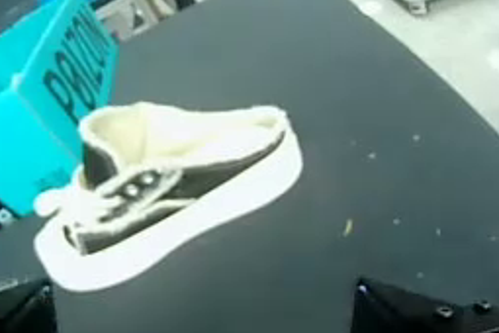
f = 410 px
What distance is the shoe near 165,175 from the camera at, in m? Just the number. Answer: 0.307
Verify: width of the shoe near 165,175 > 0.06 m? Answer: Yes.
